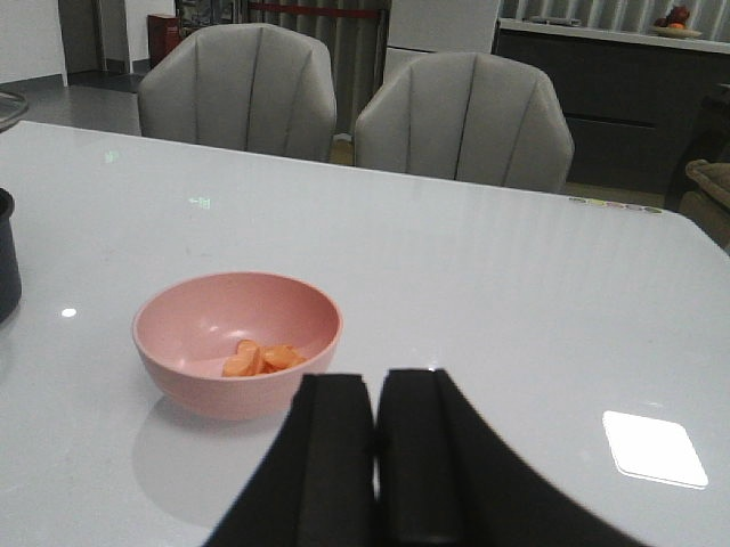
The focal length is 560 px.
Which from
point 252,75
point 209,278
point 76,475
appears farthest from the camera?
point 252,75

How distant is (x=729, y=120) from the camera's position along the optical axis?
1763mm

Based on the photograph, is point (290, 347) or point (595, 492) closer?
point (595, 492)

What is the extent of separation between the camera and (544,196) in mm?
870

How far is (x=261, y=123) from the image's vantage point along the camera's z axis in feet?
4.59

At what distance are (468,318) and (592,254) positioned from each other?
0.25 m

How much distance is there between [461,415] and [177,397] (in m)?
0.28

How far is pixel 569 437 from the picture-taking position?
1.278 feet

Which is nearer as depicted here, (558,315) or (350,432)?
(350,432)

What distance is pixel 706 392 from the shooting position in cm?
45.3

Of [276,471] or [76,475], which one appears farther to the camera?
[76,475]

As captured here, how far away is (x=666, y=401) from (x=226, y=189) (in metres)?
0.57

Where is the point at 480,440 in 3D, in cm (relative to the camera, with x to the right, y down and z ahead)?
(1.9, 2.9, 9.0)

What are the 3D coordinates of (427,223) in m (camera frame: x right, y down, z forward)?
(0.085, -0.047, 0.727)

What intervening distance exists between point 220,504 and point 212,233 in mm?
375

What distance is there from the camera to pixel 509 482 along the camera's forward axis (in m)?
0.08

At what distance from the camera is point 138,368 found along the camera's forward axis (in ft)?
1.35

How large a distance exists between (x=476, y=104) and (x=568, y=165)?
0.856 ft

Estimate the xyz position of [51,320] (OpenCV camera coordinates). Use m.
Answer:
(-0.248, 0.048, 0.453)

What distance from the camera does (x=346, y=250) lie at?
0.63 m

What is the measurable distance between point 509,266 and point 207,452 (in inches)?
15.89

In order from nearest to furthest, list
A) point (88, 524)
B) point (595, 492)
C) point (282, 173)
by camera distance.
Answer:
point (88, 524) → point (595, 492) → point (282, 173)

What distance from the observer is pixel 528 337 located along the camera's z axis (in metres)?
0.50
